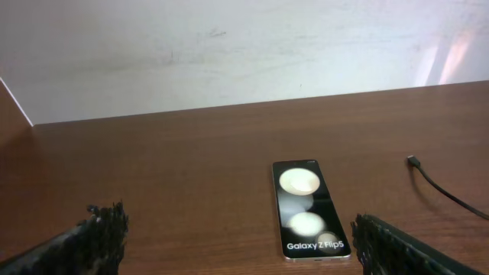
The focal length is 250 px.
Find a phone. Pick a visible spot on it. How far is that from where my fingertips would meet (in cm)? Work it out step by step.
Where the fingertips would meet: at (242, 225), depth ≈ 9.5 cm
Phone: at (313, 237), depth ≈ 27.5 cm
Ahead = object depth - fingertip depth = 27.5 - 9.5 = 18.0 cm
Right of the fingertips ≈ 7.7 cm
Down from the fingertips ≈ 7.7 cm
Distance = sqrt(ahead^2 + right^2 + down^2) = sqrt(18.0^2 + 7.7^2 + 7.7^2) = 21.0 cm
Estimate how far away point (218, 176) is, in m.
0.39
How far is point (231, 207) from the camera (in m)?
0.33
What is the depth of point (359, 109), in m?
0.54
